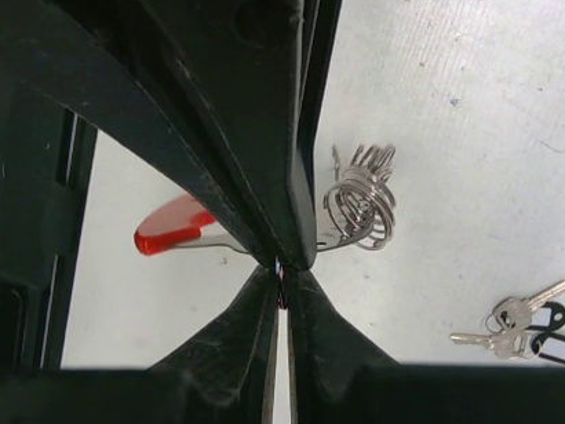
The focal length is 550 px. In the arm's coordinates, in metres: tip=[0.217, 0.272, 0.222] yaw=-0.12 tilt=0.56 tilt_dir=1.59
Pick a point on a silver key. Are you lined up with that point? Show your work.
Silver key: at (511, 313)
Spot straight below the gripper: (317, 137)
Error right in the picture ≈ 0.138 m
Error up in the picture ≈ -0.120 m
Picture right, in the arm's axes = (cos(yaw), sin(yaw)) = (cos(-0.12), sin(-0.12)) = (0.993, -0.120)
Picture up, in the arm's axes = (-sin(yaw), cos(yaw)) = (0.120, 0.993)
Move = error right × picture right + error up × picture up = 0.138 × (0.993, -0.120) + (-0.120) × (0.120, 0.993) = (0.123, -0.136) m
Goal = tip + move = (0.217, 0.272) + (0.123, -0.136) = (0.340, 0.136) m
Distance to move = √(0.123² + (-0.136)²) = 0.183 m
Lined up (within 0.02 m)? 0.183 ≥ 0.02, so no
